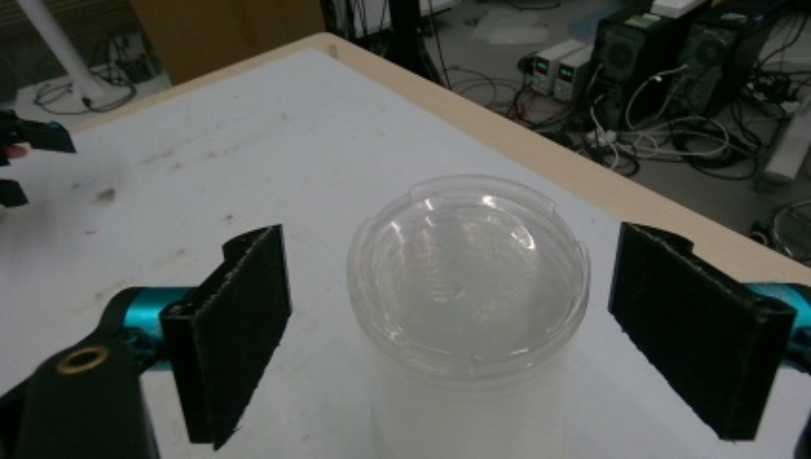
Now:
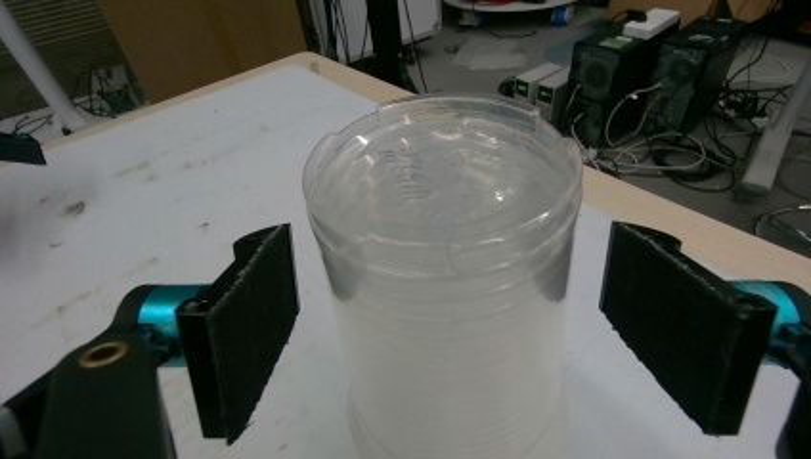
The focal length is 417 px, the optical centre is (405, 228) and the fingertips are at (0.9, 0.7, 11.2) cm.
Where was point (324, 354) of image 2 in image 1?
[344, 351]
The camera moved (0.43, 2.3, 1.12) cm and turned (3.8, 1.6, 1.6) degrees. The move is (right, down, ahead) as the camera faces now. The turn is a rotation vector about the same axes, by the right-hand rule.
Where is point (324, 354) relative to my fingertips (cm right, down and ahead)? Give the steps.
Same point in image 1: (344, 351)
Lens distortion: small
Corrected for the turn = (344, 351) rotated by (-3.8, -1.6, -1.6) degrees = (334, 384)
Shift in y = 384 - 354 = 30 px
Pixels from centre = 384 - 228 = 156 px
Depth = (focal length * move down - pixels from centre * move ahead) / shift = (417 * 2.3 - 156 * 1.12) / 30 = (959.1 - 174.72) / 30 = 784.38 / 30 = 26.1 cm
Right of the camera = (x - centre x) * depth / focal length = (324 - 405) * 26.1 / 417 = -5.1 cm
Down from the camera = (y - centre y) * depth / focal length = (354 - 228) * 26.1 / 417 = 7.9 cm
Offset = (right, down, depth) - fingertips = (-5.1, 7.9, 26.1) - (0.9, 0.7, 11.2) = (-6.0, 7.2, 14.9) cm
Would closing now pinch that exact spot? no
